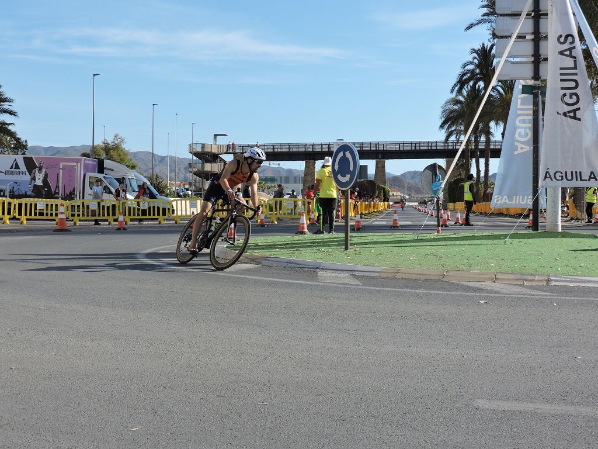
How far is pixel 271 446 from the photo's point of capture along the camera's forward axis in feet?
9.87

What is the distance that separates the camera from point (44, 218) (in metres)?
28.6

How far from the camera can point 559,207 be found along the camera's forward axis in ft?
46.3

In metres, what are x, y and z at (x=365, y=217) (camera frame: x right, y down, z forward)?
(3.94, -0.40, 40.22)

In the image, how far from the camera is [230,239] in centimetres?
1262

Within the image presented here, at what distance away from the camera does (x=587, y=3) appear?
32.0 metres

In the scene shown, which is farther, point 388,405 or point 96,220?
point 96,220

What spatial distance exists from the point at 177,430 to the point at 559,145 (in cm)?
1149

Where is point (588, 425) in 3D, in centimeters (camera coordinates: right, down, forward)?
(138, 96, 324)

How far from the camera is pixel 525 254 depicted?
1068 centimetres

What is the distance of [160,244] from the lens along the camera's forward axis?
50.1ft

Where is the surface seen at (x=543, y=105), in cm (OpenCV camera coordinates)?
(1097, -533, 3036)

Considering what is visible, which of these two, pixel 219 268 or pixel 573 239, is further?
pixel 573 239

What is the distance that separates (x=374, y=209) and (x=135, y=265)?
45680mm

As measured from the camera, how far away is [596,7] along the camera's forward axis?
104 ft

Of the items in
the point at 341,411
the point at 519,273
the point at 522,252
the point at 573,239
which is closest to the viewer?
the point at 341,411

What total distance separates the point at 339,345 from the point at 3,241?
1348cm

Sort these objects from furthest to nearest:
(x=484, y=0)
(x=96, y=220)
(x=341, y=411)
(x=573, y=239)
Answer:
(x=484, y=0), (x=96, y=220), (x=573, y=239), (x=341, y=411)

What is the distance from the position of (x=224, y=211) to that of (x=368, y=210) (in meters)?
39.7

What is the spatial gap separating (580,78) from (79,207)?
67.1 feet

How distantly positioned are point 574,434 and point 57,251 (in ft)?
38.1

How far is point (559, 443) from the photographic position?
303cm

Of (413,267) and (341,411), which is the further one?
(413,267)
